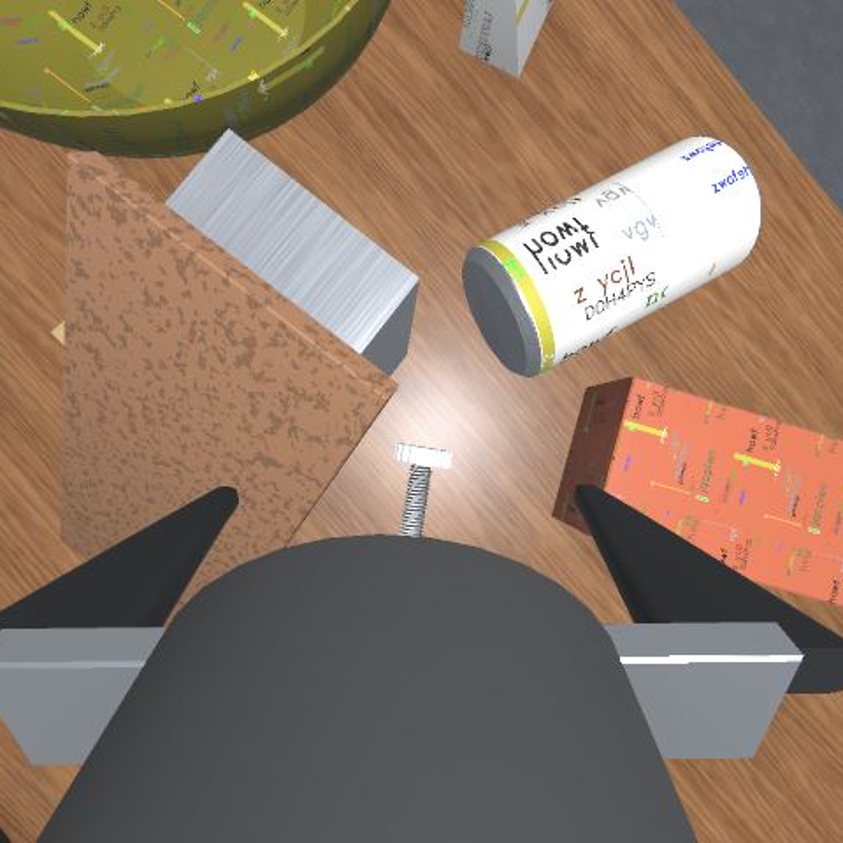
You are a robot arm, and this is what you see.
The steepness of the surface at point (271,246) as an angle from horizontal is 0°.
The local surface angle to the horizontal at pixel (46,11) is 34°.
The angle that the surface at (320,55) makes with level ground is 87°.
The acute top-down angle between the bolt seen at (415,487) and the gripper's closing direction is 80°.
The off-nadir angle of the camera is 4°.
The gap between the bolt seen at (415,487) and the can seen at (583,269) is 0.049 meters.
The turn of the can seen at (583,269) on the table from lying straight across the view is 28°.
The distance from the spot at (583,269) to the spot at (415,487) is 0.123 meters.
